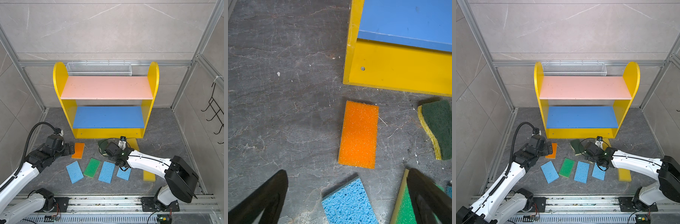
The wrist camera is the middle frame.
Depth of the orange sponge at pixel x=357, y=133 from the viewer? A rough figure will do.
approx. 0.24 m
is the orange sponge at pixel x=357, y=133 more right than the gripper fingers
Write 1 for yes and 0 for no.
1
